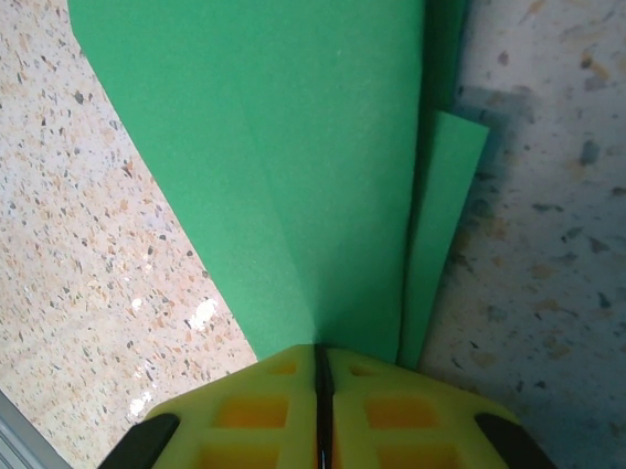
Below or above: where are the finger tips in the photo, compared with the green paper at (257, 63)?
below
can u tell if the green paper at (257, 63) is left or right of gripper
left
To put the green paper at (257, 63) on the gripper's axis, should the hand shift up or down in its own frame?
up
